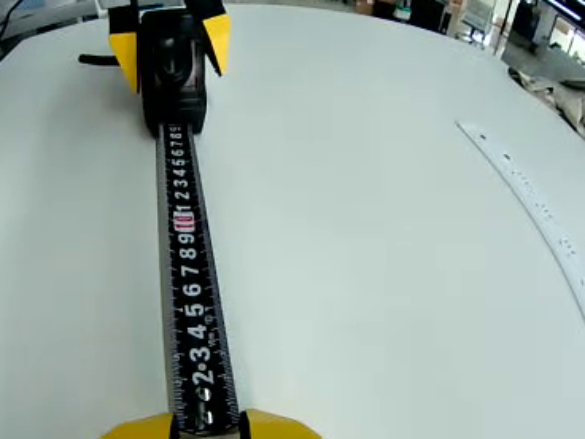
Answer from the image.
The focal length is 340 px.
How far away does the blade @ <191, 291> sit from the point where this was shot (centimeters)?
13.2cm.
please estimate depth for the case @ <174, 78>
Report lengths in centimeters.
19.8cm.
Of the two, point <309, 77> and point <431, 188>, which is closest to the camera?
Point <431, 188>.
Which one is closer to the lens, point <45, 215> or point <207, 277>, in this image?
Point <207, 277>.
Work out how far point <43, 180> is from the camera's viewpoint. Report lengths in centimeters.
18.6cm.
